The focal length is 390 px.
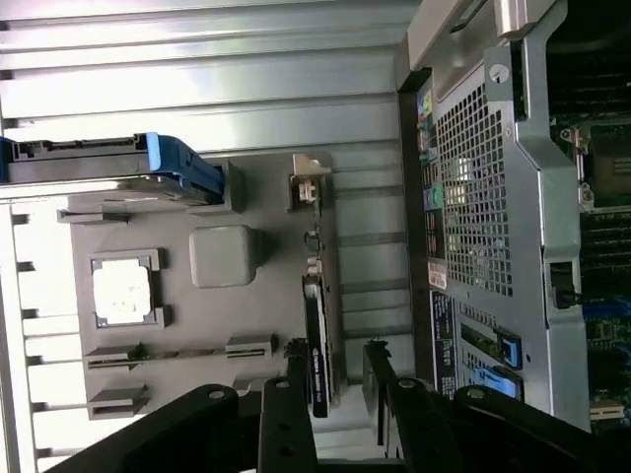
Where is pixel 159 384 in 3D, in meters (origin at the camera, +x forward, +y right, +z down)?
(0.321, -0.129, 0.120)

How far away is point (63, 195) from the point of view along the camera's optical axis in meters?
0.17

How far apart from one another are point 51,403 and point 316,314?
262mm

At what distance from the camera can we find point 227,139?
324mm

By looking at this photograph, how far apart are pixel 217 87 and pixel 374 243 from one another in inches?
7.31

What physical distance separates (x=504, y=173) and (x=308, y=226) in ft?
0.56

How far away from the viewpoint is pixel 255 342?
1.000 ft

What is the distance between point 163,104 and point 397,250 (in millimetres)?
232

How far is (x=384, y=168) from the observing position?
1.068 ft

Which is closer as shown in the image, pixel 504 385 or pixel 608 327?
pixel 504 385

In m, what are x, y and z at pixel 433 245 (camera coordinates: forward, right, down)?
(0.297, 0.091, 0.004)

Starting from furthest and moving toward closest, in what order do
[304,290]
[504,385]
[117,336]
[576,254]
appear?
[117,336]
[304,290]
[504,385]
[576,254]

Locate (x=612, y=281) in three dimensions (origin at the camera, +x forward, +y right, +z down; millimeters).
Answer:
(315, 245, 33)

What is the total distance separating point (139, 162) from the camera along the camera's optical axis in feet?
0.55

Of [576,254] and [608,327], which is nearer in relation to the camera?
[576,254]

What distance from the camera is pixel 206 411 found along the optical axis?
9.1 centimetres

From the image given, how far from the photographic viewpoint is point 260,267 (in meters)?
0.32

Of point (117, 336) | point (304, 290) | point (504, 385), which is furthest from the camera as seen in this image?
point (117, 336)

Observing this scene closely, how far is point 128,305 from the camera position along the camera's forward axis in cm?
30.5

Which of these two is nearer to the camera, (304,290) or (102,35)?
(304,290)

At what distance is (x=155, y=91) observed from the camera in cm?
32.3

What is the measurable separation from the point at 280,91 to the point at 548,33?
0.667ft

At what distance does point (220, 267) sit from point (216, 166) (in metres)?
0.12
